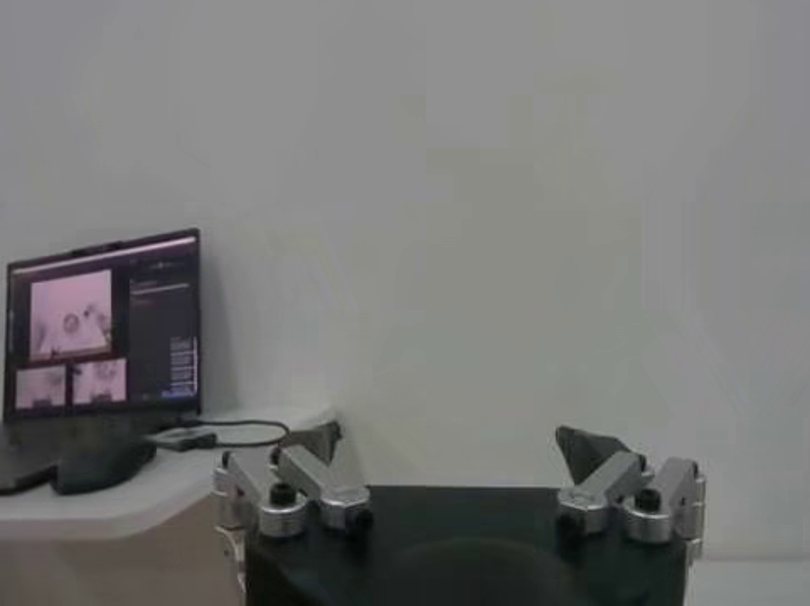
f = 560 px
**From end to end, how long is the mouse?**
84 millimetres.

**Estimate the camera's range to the mouse.**
456 millimetres.

